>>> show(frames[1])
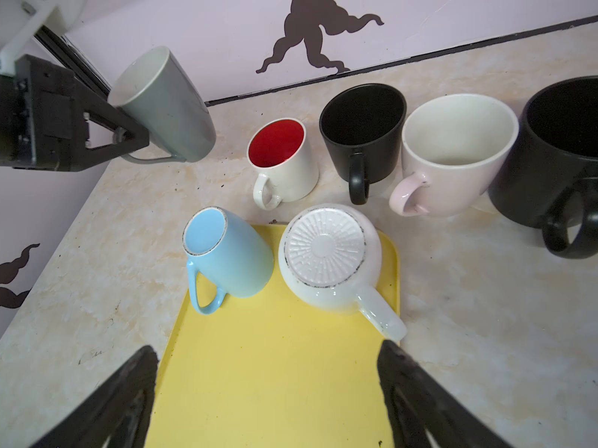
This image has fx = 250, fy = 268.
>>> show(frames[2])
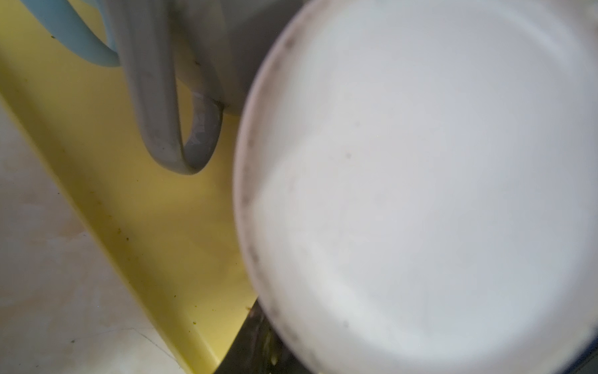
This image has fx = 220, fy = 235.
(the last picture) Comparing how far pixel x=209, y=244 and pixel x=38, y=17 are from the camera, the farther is pixel x=209, y=244.
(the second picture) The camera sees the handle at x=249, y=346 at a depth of 6.8 centimeters.
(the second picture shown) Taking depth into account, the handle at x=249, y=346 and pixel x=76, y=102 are 14.1 centimeters apart.
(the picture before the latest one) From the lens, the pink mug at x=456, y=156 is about 29.7 centimeters away.
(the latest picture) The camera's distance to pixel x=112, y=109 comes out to 11.7 centimeters.
